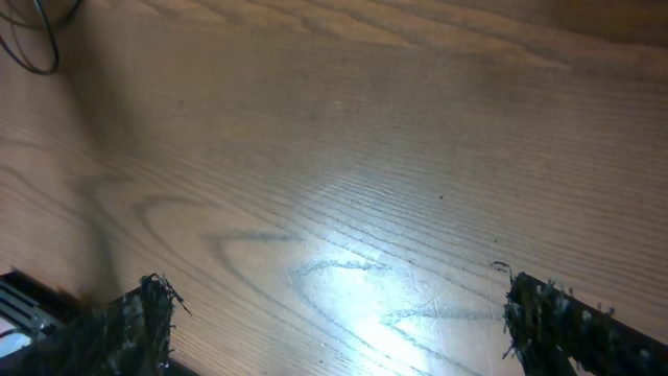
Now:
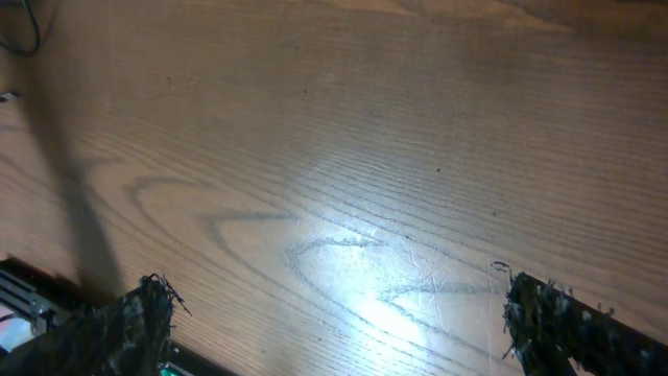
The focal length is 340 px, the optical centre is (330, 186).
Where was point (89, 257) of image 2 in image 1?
[93, 273]
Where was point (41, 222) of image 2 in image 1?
[47, 237]
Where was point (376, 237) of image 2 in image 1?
[379, 261]
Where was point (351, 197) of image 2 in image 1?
[355, 221]
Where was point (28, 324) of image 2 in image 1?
[28, 339]
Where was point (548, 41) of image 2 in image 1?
[547, 77]
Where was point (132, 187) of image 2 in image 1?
[140, 205]
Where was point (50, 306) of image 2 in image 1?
[52, 321]
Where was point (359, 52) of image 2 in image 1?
[366, 82]
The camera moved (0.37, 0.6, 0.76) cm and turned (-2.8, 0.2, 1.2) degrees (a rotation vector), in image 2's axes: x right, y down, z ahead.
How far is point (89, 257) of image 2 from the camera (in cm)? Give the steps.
Match in image 1: (93, 273)
Lens distortion: small
With the camera's turn undone = (93, 273) rotated by (2.8, -0.2, -1.2) degrees = (96, 261)
Disparity in x = 96 - 89 = 7 px, too small to triangulate
Depth by eye ≈ 42.9 cm
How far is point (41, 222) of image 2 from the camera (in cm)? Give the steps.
Match in image 1: (47, 237)
Lens distortion: small
With the camera's turn undone = (47, 237) rotated by (2.8, -0.2, -1.2) degrees = (48, 226)
Disparity in x = 48 - 41 = 7 px, too small to triangulate
Depth by eye ≈ 45.3 cm
